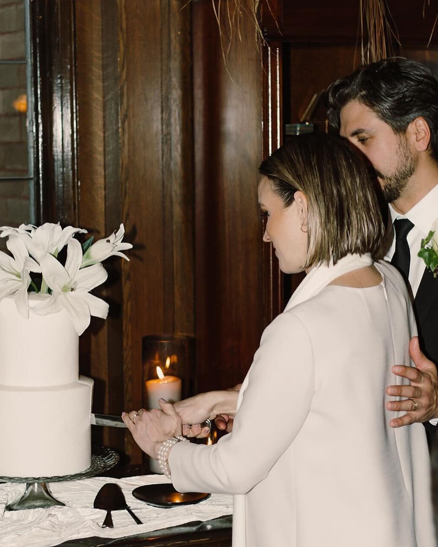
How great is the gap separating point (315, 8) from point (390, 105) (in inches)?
22.0

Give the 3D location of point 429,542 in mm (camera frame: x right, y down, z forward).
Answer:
(404, 517, 1806)

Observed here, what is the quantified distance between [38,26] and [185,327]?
111 centimetres

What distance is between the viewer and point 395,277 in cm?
180

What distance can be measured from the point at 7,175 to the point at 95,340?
63cm

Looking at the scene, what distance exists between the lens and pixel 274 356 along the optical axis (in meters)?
1.58

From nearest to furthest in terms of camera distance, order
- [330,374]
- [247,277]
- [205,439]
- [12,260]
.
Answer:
[330,374], [12,260], [205,439], [247,277]

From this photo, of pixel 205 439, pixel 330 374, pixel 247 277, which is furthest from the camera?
pixel 247 277

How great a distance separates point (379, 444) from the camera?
1.65 metres

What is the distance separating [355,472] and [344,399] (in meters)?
0.13

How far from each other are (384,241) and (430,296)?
0.47 m

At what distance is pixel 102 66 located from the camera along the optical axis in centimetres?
303

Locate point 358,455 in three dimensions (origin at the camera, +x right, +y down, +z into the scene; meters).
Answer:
(0.24, 0.31, 1.62)

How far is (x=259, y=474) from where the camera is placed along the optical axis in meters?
1.65

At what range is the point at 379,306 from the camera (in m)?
1.68

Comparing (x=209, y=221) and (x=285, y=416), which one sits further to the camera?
(x=209, y=221)

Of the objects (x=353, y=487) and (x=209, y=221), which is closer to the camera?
(x=353, y=487)

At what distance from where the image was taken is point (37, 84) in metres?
3.10

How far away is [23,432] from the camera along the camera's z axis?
75.4 inches

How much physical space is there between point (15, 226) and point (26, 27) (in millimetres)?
671

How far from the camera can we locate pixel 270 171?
68.8 inches

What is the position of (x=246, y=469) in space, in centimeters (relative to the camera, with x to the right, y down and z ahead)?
(5, 34, 163)

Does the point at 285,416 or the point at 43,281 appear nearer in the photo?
the point at 285,416
